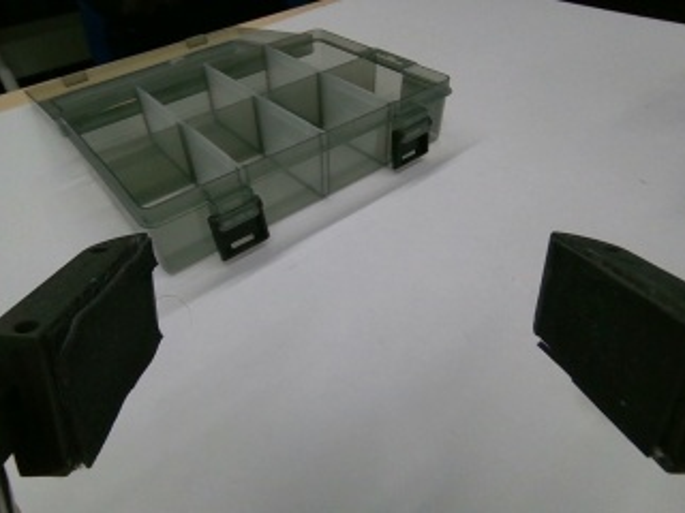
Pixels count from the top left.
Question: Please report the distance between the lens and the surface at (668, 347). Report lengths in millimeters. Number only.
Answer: 74

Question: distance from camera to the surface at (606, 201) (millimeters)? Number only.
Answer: 259

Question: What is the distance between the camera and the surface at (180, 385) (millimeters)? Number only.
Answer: 175

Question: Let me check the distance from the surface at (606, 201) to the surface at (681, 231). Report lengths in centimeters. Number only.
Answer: 3.6

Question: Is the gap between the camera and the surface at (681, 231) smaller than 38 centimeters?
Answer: Yes.

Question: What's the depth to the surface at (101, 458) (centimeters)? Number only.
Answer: 15.4

